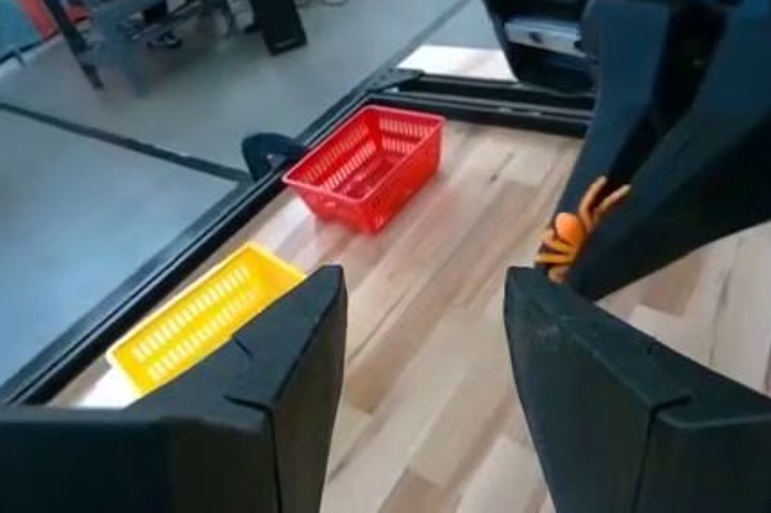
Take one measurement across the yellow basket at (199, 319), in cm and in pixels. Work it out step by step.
Physical span ≈ 15.1 cm
Edge pixels: (126, 375), (279, 260)
Span in the image = √((279 − 126)² + (375 − 260)²) = 191 px
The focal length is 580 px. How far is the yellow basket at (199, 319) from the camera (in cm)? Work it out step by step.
Depth = focal length × physical span / span in the image = 580 × 15.1 / 191 = 45.9 cm
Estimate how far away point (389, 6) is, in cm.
355.3
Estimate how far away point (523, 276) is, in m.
0.10
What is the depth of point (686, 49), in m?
0.16
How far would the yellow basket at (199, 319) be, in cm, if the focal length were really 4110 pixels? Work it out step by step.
Depth = focal length × physical span / span in the image = 4110 × 15.1 / 191 = 324.9 cm
